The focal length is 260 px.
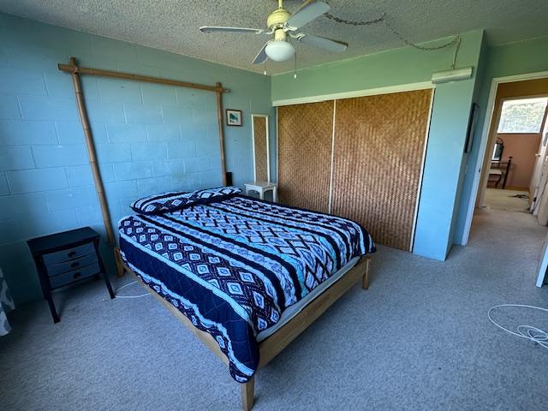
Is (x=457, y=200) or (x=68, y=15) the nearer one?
(x=68, y=15)

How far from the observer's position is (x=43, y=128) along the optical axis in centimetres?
221

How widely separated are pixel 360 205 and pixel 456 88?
1.63 metres

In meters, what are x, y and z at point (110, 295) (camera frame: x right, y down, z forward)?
(-1.50, 0.83, 2.35)

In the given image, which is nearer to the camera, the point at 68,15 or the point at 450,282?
the point at 68,15

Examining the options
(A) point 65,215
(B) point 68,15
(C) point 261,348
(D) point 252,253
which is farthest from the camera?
(A) point 65,215

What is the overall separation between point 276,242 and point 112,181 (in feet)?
6.44

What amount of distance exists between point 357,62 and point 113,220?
3.39 m

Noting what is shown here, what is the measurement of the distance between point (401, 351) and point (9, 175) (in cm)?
333

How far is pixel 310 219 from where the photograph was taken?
2.35 metres

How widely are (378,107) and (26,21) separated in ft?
11.3

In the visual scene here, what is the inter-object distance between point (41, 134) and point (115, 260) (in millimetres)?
1368

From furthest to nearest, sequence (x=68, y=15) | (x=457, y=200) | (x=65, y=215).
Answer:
(x=457, y=200)
(x=65, y=215)
(x=68, y=15)

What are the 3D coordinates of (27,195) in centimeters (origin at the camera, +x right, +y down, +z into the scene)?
(-214, -9, 221)

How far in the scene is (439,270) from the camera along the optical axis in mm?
2781

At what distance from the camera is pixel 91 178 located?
8.25 feet

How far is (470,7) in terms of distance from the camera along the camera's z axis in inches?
76.3

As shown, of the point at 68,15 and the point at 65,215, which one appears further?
the point at 65,215

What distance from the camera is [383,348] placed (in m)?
1.78

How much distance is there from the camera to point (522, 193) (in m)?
6.30

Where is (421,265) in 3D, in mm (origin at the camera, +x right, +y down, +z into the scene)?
(1666, 681, 2877)

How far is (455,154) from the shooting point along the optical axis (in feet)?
8.72

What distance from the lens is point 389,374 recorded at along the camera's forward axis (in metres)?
1.58
